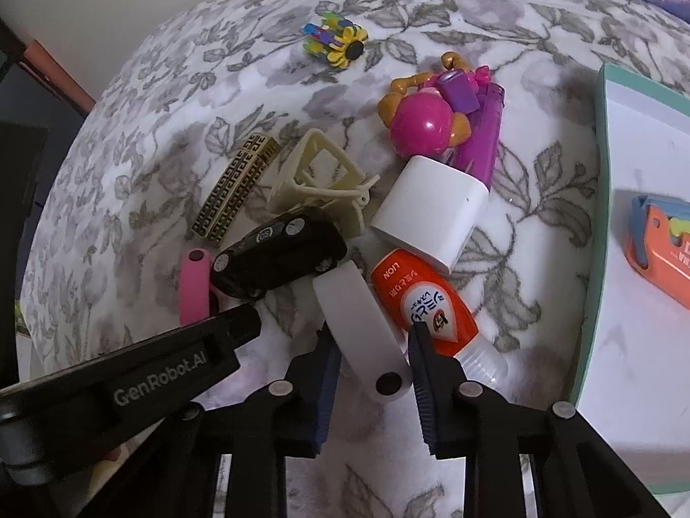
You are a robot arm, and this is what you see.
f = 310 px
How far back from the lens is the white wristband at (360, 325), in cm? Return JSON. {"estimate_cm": 10.5}
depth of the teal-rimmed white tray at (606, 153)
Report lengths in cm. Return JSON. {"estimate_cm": 11.6}
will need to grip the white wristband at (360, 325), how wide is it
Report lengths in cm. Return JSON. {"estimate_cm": 1.9}
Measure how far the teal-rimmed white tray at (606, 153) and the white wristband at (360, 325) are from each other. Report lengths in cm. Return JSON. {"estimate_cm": 13.9}
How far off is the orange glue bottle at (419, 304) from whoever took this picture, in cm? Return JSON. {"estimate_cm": 12.6}
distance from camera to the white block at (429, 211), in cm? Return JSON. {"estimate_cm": 13.1}
